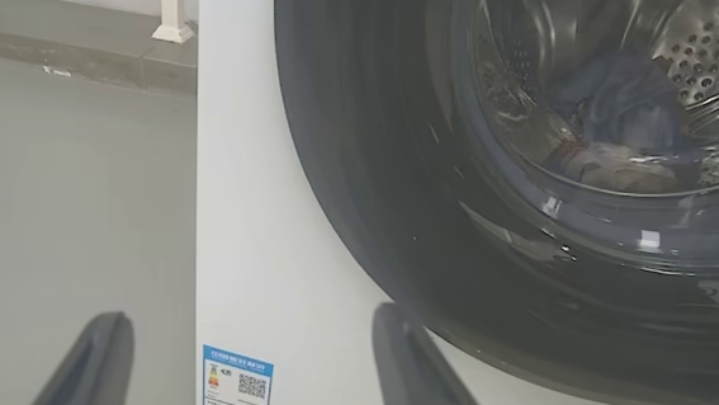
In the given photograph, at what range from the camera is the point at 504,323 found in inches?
16.59

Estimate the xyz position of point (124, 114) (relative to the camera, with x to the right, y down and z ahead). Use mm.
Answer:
(-450, -169, 1156)

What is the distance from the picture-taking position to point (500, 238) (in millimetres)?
409

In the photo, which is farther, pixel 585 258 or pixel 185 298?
pixel 185 298

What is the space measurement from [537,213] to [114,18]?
3.761ft

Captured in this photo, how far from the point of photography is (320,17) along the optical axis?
1.129ft

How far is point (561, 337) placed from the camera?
1.373 feet

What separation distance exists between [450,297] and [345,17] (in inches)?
7.57

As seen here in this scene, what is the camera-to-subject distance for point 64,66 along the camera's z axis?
122.2 cm

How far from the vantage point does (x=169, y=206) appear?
3.055 ft

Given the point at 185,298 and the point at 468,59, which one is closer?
the point at 468,59

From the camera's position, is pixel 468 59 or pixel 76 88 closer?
pixel 468 59

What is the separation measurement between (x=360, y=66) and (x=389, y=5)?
3.5cm

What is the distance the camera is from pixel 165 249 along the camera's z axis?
0.841m

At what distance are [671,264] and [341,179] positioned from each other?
8.74 inches

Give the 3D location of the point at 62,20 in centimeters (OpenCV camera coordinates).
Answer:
(-61.9, -38.3, 125.0)

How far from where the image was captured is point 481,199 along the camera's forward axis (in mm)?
407

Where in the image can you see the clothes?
(619,133)
